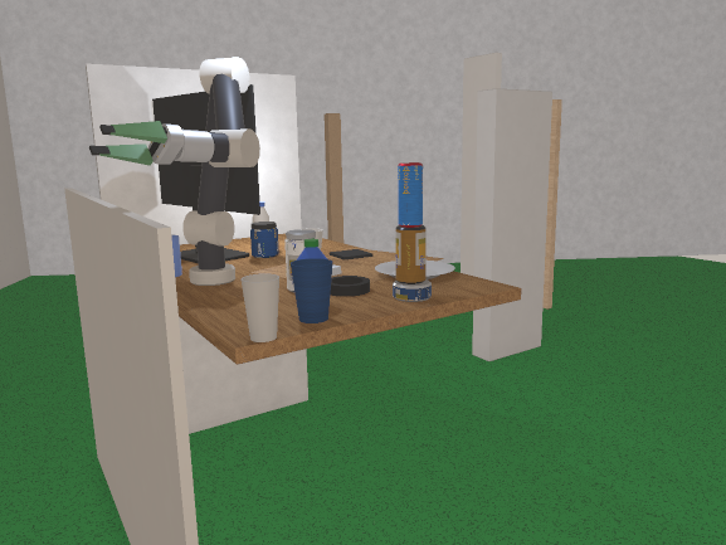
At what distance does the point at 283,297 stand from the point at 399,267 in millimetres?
268

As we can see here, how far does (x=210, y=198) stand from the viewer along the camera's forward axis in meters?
1.402

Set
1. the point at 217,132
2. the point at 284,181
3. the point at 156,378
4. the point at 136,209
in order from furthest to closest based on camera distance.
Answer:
the point at 284,181 > the point at 136,209 > the point at 217,132 > the point at 156,378

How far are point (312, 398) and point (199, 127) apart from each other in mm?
1242

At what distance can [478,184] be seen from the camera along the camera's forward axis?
2.694 m

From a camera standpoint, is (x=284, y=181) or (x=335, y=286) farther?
(x=284, y=181)

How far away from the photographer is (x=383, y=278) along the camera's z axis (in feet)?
4.731

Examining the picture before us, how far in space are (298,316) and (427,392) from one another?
1.489 metres

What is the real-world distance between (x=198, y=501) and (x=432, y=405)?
99.3 cm

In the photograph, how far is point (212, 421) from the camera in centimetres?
220.1

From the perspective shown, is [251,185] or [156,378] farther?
[251,185]

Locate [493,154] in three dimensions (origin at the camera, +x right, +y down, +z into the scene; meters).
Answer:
(0.592, -0.536, 2.588)

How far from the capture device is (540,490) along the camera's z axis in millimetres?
1764

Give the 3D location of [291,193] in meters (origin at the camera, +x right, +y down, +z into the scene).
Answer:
(-0.277, -0.307, 2.217)

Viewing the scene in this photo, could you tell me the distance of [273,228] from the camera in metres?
1.743

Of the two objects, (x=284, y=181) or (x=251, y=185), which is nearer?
(x=251, y=185)

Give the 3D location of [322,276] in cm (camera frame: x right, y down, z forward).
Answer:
(-7.5, 0.7, 106.9)

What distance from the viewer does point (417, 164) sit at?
1.185m

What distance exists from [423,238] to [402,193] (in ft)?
0.350

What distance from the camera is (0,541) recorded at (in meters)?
1.589

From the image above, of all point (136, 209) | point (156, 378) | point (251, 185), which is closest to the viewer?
point (156, 378)

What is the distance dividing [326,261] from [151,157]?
42.4 cm

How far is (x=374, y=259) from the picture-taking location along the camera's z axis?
1.682 m
